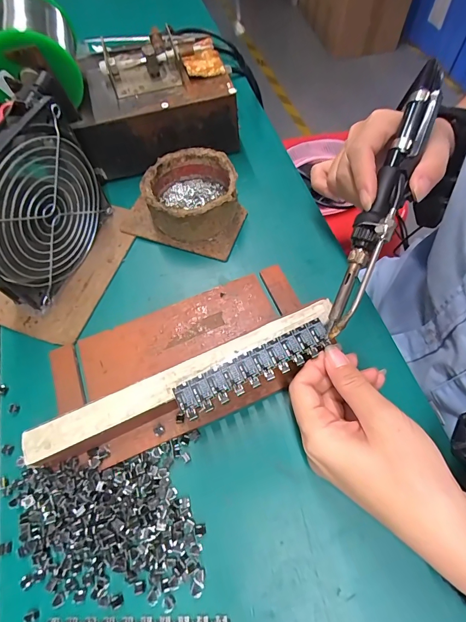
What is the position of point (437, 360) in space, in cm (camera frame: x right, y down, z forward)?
(17.0, 4.1, 28.9)

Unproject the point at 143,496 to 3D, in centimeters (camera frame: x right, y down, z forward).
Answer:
(-5.8, 12.0, 23.7)

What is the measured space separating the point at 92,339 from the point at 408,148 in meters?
0.28

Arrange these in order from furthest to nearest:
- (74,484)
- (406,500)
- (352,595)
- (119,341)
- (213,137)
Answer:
(213,137), (119,341), (74,484), (352,595), (406,500)

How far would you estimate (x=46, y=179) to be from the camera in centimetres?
25.4

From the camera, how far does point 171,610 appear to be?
216mm

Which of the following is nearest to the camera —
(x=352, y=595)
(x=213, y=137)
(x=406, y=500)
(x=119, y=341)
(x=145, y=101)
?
(x=406, y=500)

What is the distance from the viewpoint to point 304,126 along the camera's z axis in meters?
1.63

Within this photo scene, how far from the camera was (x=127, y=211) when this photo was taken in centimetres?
34.6

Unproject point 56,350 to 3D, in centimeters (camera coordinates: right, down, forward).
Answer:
(-14.1, 3.1, 28.9)

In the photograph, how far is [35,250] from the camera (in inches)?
10.59

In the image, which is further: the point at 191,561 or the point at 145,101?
the point at 145,101

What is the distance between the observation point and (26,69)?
0.859ft

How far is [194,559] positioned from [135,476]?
62 mm

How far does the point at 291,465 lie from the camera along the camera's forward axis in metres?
0.24

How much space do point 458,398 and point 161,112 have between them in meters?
0.35

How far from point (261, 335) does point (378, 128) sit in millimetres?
167

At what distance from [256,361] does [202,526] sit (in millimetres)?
108

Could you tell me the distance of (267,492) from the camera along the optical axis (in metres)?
0.24

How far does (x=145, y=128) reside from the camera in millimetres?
324

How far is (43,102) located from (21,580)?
30.7 cm

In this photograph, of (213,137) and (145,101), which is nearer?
(145,101)

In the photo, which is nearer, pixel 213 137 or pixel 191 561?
pixel 191 561
